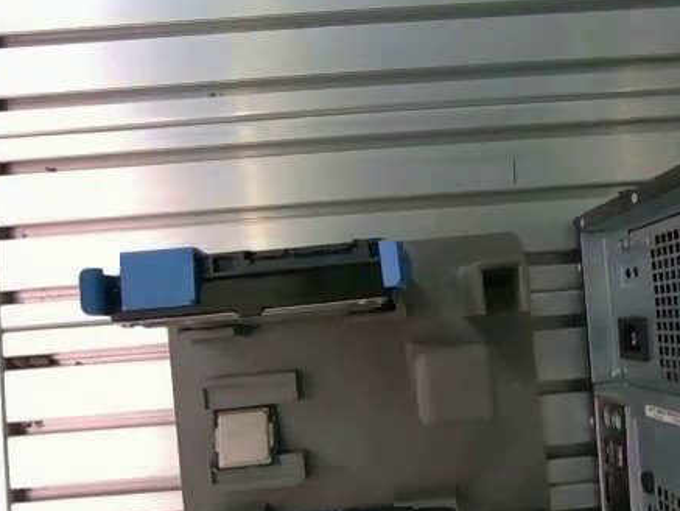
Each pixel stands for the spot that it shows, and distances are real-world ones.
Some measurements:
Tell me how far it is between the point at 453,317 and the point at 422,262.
38 mm
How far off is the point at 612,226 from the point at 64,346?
333 mm
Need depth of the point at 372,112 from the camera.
393 mm
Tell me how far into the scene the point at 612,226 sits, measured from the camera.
344 mm
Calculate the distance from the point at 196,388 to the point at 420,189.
182 mm
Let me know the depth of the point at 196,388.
368 mm
